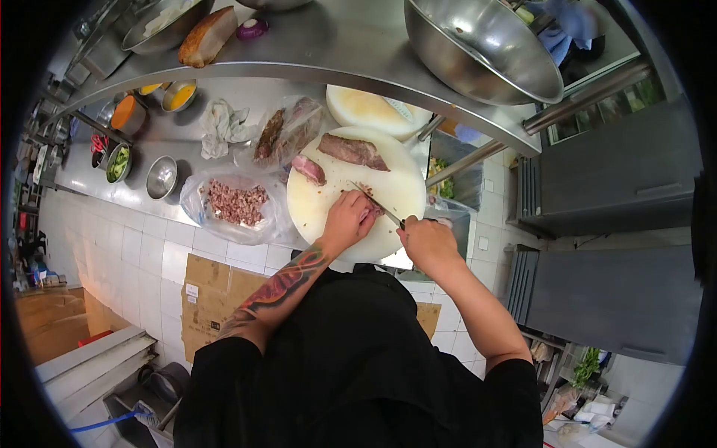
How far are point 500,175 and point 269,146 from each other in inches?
72.92

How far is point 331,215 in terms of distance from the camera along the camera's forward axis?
51.7 cm

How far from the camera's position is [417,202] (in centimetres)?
60.1

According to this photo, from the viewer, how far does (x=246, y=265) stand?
1374 mm

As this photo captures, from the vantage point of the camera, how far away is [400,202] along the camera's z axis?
59.6cm

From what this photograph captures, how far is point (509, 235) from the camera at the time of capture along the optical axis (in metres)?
1.706

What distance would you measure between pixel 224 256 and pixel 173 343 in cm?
82.4

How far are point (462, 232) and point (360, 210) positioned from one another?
66.2cm

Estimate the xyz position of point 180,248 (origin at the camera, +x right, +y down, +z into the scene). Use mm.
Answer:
(-1237, 129, 1230)

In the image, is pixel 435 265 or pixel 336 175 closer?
pixel 435 265

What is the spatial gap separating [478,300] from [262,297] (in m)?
0.390

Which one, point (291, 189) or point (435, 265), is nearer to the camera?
point (435, 265)

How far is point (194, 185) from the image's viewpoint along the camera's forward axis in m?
0.513

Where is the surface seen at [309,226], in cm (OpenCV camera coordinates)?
(-12.2, -0.8, 55.9)

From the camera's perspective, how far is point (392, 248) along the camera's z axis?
0.595 metres

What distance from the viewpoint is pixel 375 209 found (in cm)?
56.2

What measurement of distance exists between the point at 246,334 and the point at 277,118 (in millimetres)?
599

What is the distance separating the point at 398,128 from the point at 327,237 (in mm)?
387

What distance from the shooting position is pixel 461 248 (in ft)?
3.176

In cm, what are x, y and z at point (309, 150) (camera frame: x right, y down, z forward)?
(-13.2, -20.8, 57.2)
